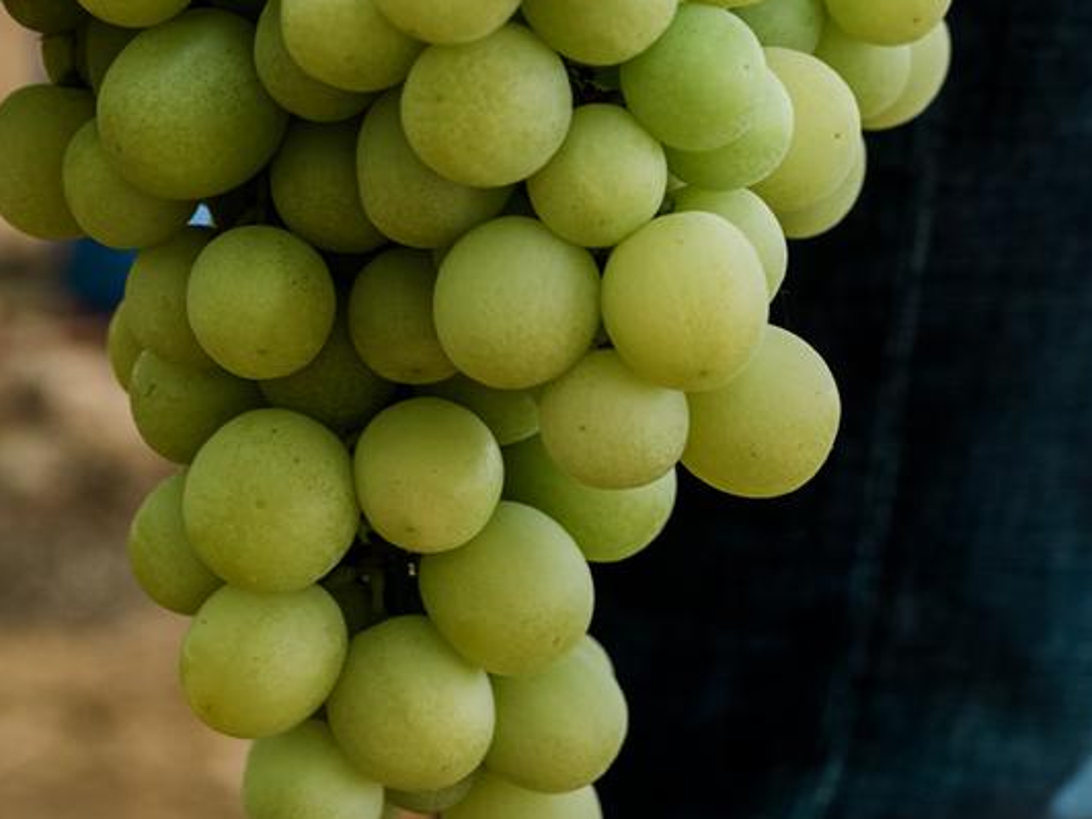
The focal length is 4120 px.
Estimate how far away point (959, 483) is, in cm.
81.1
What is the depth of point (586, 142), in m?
0.619
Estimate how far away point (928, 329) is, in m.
0.804
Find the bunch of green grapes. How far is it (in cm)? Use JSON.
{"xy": [391, 72], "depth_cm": 61.8}
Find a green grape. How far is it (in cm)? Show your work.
Pixel: (684, 302)
Edges: (684, 388), (686, 212)
Span in the image = √((686 - 684)² + (388 - 212)²) = 176 px
Actual span ≈ 2.6 cm
Depth = focal length × actual span / span in the image = 4120 × 2.6 / 176 = 60.9 cm
